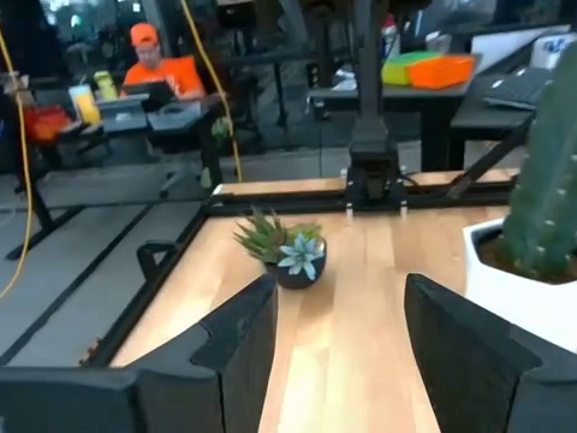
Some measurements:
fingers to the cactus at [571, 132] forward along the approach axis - 23.3 cm
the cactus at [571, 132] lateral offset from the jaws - 21.3 cm right
